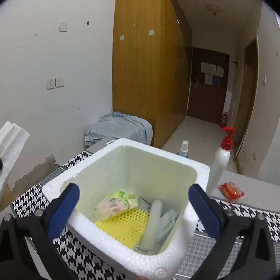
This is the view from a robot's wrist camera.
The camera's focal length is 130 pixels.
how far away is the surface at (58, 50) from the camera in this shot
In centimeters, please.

74.8 centimeters

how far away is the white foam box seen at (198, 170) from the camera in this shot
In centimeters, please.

17.7 centimeters

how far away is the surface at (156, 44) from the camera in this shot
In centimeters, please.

106.3 centimeters

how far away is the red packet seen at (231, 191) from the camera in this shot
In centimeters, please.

29.6 centimeters

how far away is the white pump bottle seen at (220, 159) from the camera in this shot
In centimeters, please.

26.4 centimeters

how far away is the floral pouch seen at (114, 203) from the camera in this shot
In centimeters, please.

21.8 centimeters

